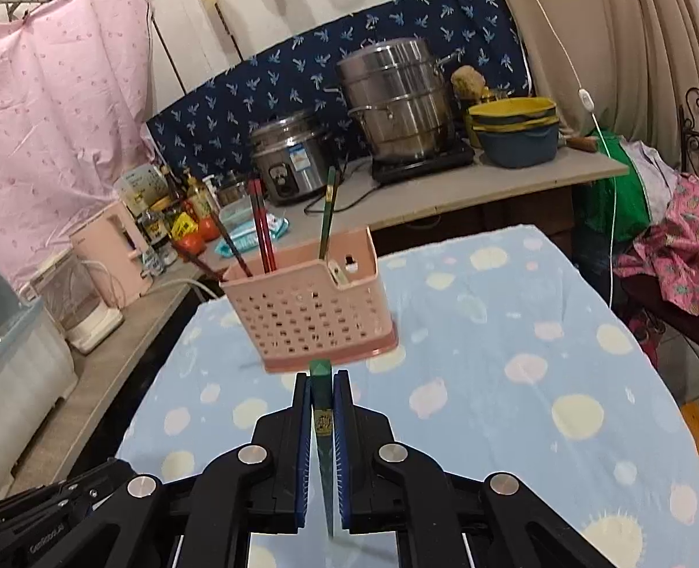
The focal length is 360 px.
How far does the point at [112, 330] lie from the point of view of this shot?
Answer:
68.0 cm
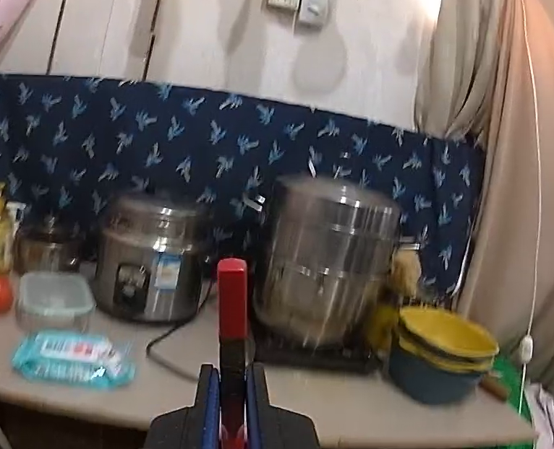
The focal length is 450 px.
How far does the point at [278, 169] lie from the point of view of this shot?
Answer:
115.4 cm
